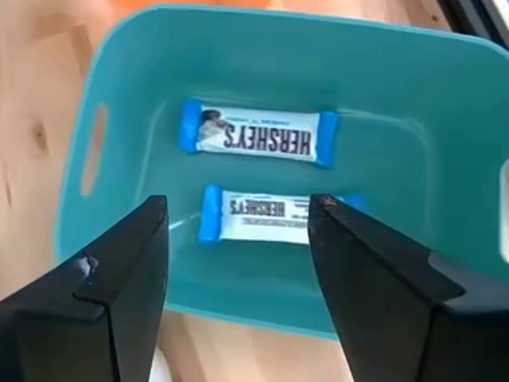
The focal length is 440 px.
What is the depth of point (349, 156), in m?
0.263
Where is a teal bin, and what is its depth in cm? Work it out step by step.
Pixel: (454, 81)
Edges: (298, 332), (329, 18)
Apparent size = √((329 - 298)² + (332 - 18)²) = 316 px
Real size ≈ 14.6 cm
Depth = focal length · real size / apparent size = 440 · 14.6 / 316 = 20.3 cm
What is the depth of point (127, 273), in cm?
6.7
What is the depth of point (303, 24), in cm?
20.7
